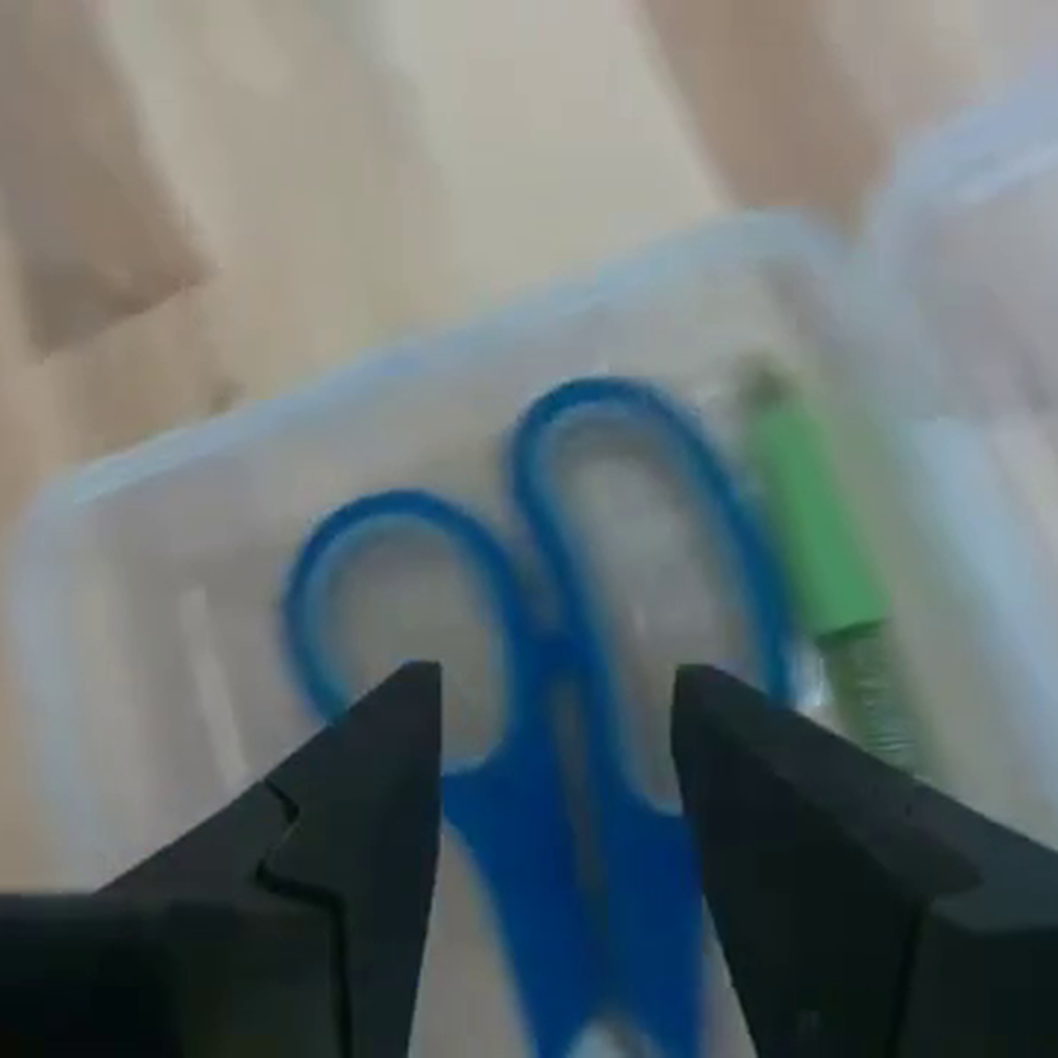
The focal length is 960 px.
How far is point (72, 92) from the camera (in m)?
0.198
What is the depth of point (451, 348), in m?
0.169
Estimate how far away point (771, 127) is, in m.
0.164
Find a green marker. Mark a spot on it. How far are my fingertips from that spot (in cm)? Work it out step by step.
Where the fingertips would meet: at (563, 699), depth ≈ 10.9 cm
Green marker: at (809, 524), depth ≈ 14.2 cm
Forward = object depth - fingertip depth = 14.2 - 10.9 = 3.3 cm
Right of the fingertips ≈ 4.0 cm
Down from the fingertips ≈ -2.0 cm
Distance = √(forward² + right² + down²) = √(3.3² + 4.0² + (-2.0)²) = 5.6 cm
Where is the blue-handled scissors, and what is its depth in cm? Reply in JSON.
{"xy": [633, 971], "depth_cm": 13.7}
